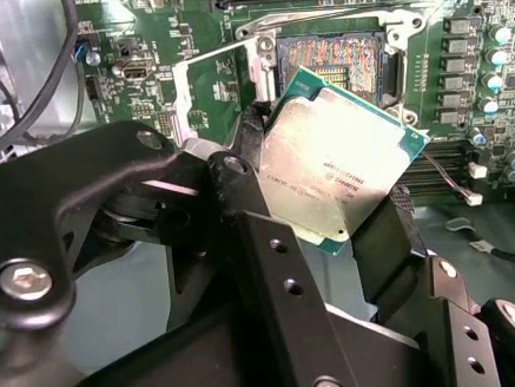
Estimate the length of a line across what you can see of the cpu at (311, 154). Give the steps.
Real size ≈ 4.2 cm
Edge pixels: (265, 128), (383, 197)
Apparent size = sqrt((383 - 265)^2 + (197 - 128)^2) = 137 px
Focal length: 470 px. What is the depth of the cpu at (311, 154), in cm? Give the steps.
Distance from the camera = focal length * real size / apparent size = 470 * 4.2 / 137 = 14.4 cm
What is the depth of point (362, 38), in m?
0.254
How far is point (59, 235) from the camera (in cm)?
7.3
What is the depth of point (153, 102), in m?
0.278
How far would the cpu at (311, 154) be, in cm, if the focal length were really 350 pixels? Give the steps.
Distance from the camera = focal length * real size / apparent size = 350 * 4.2 / 137 = 10.7 cm
